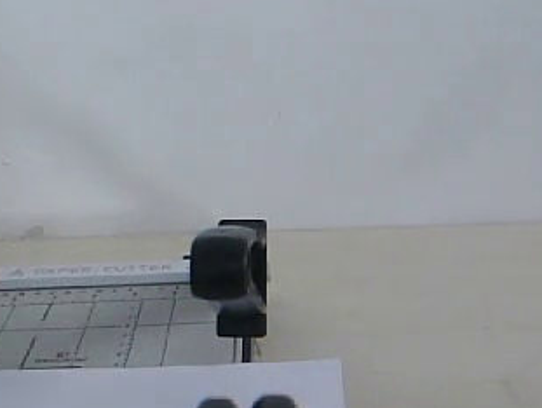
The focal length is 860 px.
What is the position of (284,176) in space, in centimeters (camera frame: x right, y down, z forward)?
(1.1, -2.1, 68.1)

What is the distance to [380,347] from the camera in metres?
0.535

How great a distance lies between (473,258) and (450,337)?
112mm

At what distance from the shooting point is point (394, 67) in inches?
25.20

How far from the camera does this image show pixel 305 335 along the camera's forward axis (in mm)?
552

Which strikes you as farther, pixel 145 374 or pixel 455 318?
pixel 455 318

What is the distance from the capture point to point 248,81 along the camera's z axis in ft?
2.128

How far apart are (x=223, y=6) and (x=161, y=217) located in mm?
180

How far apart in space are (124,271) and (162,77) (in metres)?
0.170

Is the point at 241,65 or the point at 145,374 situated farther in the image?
the point at 241,65

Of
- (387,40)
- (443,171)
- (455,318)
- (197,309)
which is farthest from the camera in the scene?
(443,171)

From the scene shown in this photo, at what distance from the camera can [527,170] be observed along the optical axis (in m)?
0.671

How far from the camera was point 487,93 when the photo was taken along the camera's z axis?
0.646 meters

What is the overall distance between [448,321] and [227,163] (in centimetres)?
22.0

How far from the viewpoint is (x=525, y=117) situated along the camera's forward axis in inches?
25.71

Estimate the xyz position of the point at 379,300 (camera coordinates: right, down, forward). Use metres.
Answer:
(0.074, 0.066, 0.587)

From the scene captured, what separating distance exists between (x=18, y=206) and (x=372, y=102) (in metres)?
0.299

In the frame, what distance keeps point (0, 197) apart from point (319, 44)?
0.943 ft

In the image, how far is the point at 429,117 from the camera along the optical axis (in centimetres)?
65.6

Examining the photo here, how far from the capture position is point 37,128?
0.672 m

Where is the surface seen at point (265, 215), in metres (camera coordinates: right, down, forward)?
(-0.004, 0.009, 0.695)

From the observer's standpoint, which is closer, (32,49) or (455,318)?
(455,318)

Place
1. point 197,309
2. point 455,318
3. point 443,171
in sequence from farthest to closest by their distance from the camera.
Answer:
point 443,171 > point 455,318 > point 197,309
